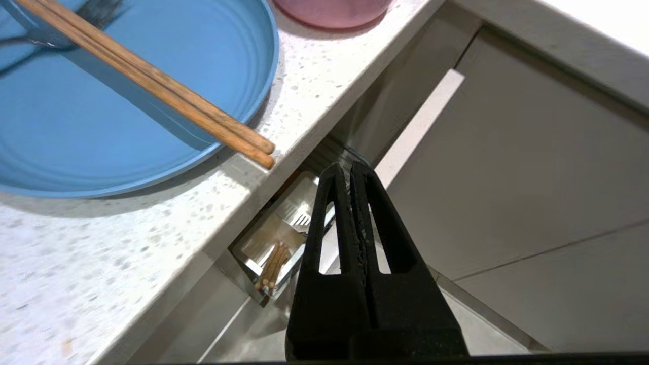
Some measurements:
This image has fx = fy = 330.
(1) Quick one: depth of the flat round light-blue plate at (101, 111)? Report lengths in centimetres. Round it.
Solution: 21 centimetres, roughly.
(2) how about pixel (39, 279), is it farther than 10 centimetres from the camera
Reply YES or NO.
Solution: YES
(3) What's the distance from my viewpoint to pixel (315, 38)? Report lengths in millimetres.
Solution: 266 millimetres, roughly.
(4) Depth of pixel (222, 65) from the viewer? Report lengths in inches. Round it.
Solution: Depth: 9 inches.
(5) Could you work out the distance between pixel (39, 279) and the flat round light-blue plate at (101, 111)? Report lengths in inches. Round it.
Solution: Approximately 4 inches.
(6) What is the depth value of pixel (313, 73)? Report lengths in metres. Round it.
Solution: 0.25 metres or so.
